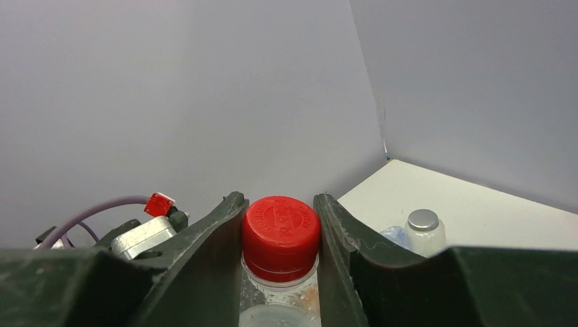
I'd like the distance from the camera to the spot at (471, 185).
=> I'd say 76.9 cm.
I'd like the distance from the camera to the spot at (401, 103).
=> I'd say 86.3 cm.
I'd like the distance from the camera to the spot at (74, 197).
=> I'd say 60.5 cm.
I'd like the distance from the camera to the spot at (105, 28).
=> I'd say 56.1 cm.
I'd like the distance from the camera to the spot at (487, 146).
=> I'd say 69.9 cm.
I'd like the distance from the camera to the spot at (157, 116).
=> I'd say 64.5 cm.
